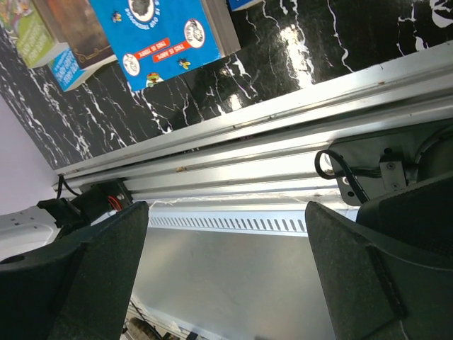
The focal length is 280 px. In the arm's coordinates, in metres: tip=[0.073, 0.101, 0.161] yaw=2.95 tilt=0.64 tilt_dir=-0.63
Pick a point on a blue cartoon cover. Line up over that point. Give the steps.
Blue cartoon cover: pixel (161, 39)
Where the gripper would land: (322, 111)
Gap right in the picture ≈ -0.148 m
Gap up in the picture ≈ 0.056 m
Picture right, in the arm's axes = (cos(yaw), sin(yaw)) = (cos(2.95), sin(2.95)) = (-0.982, 0.190)
Picture up, in the arm's axes = (-sin(yaw), cos(yaw)) = (-0.190, -0.982)
Move = gap right × picture right + gap up × picture up = -0.148 × (-0.982, 0.190) + 0.056 × (-0.190, -0.982) = (0.135, -0.083) m
Goal = tip + move = (0.073, 0.101) + (0.135, -0.083) = (0.208, 0.018) m
Length of the move = √(0.135² + (-0.083)²) = 0.158 m
Already lined up (within 0.02 m)? 0.158 ≥ 0.02, so no
